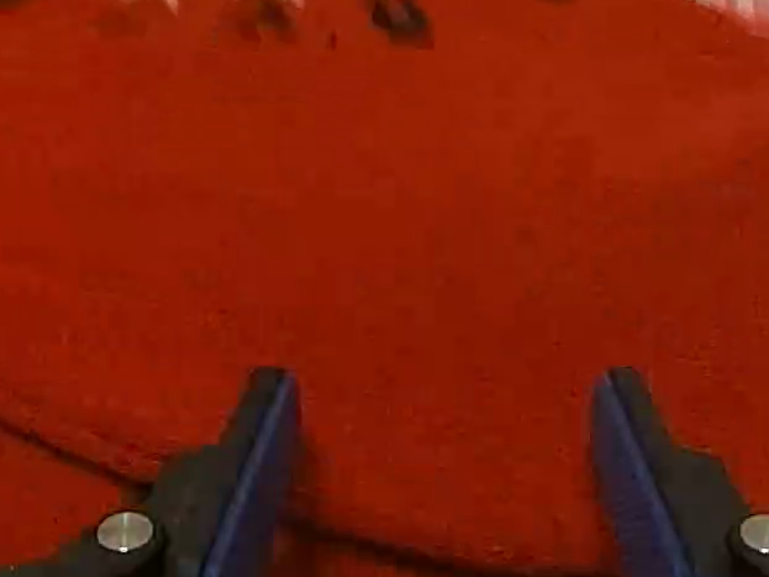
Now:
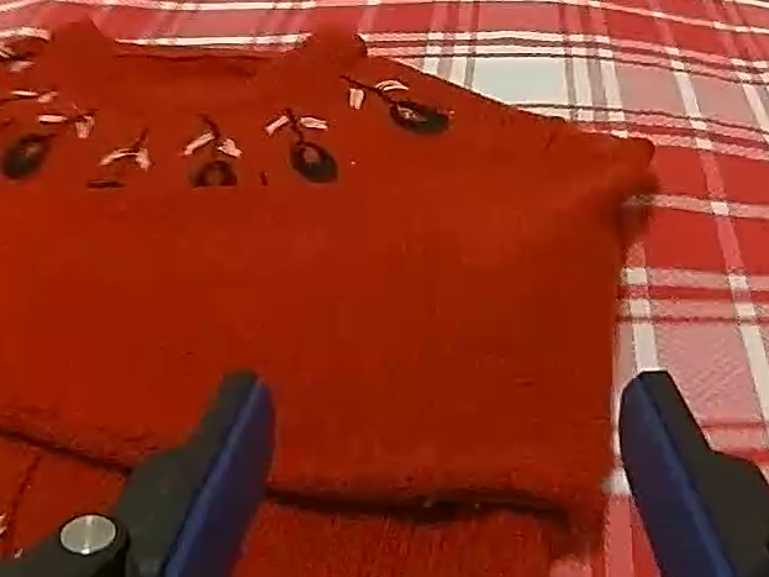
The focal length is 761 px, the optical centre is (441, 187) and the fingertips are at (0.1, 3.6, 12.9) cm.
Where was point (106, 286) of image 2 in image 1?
[106, 181]
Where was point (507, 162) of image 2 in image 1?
[653, 48]
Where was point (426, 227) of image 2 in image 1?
[549, 129]
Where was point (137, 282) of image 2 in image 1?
[149, 179]
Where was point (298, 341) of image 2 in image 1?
[372, 287]
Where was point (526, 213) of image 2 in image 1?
[679, 124]
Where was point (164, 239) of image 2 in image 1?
[196, 109]
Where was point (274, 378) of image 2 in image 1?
[338, 357]
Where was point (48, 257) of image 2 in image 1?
[31, 132]
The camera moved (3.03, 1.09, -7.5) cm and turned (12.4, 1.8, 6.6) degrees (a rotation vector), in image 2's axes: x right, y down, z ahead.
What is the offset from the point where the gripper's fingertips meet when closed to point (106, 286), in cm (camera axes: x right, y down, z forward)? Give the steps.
Match in image 1: (106, 181)
Lens distortion: large, but it has little effect on this depth
Corrected for the turn = (106, 181) rotated by (-12.4, -1.8, -6.6) degrees = (78, 391)
Disparity in y = 391 - 286 = 105 px
Pixels from centre = 391 - 187 = 204 px
Depth = (focal length * move down - pixels from centre * move ahead) / disparity = (761 * 1.09 - 204 * (-7.5)) / 105 = (829.49 - (-1530)) / 105 = 2359.49 / 105 = 22.5 cm
Right of the camera ≈ -10.7 cm
Down from the camera ≈ 3.2 cm
From the fingertips = (right, down, depth) - fingertips = (-10.7, 3.2, 22.5) - (0.1, 3.6, 12.9) = (-10.8, -0.4, 9.6) cm
Between the fingers? no
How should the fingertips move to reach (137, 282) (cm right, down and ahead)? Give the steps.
Match in image 1: (149, 179)
Lens distortion: large, but it has little effect on this depth
Corrected for the turn = (149, 179) rotated by (-12.4, -1.8, -6.6) degrees = (124, 383)
Disparity in y = 383 - 282 = 101 px
Pixels from centre = 383 - 187 = 196 px
Depth = (focal length * move down - pixels from centre * move ahead) / disparity = (761 * 1.09 - 196 * (-7.5)) / 101 = (829.49 - (-1470)) / 101 = 2299.49 / 101 = 22.8 cm
Right of the camera ≈ -9.7 cm
Down from the camera ≈ 3.0 cm
From the fingertips = (right, down, depth) - fingertips = (-9.7, 3.0, 22.8) - (0.1, 3.6, 12.9) = (-9.8, -0.6, 9.9) cm
Between the fingers? no
